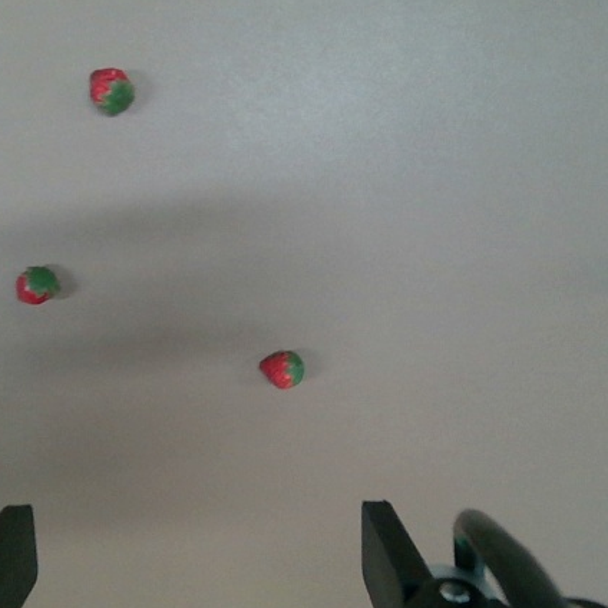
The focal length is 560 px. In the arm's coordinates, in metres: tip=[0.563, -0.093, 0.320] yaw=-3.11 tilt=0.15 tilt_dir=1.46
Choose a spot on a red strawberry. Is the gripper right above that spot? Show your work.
Red strawberry: pixel (36, 286)
Going straight down, the gripper lands at: (227, 277)
Offset right in the picture ≈ -0.155 m
Offset up in the picture ≈ -0.001 m
Picture right, in the arm's axes = (cos(yaw), sin(yaw)) = (cos(-3.11), sin(-3.11)) = (-1.000, -0.032)
Picture up, in the arm's axes = (-sin(yaw), cos(yaw)) = (0.032, -1.000)
Move = offset right × picture right + offset up × picture up = -0.155 × (-1.000, -0.032) + (-0.001) × (0.032, -1.000) = (0.155, 0.006) m
New position = tip + move = (0.563, -0.093) + (0.155, 0.006) = (0.718, -0.087) m
Length of the move = √(0.155² + 0.006²) = 0.155 m
Lined up (within 0.02 m)? 0.155 ≥ 0.02, so no
